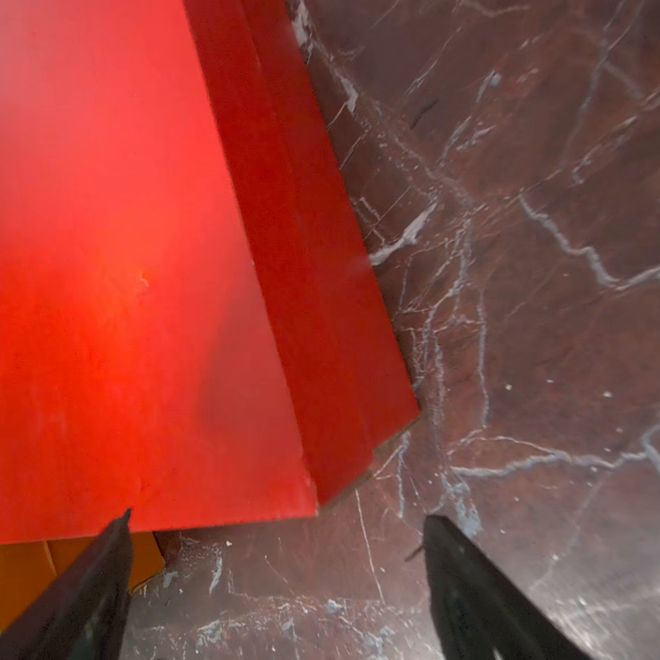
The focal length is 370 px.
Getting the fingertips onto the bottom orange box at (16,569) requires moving 17.8 cm left, 16.2 cm down and 9.1 cm forward.
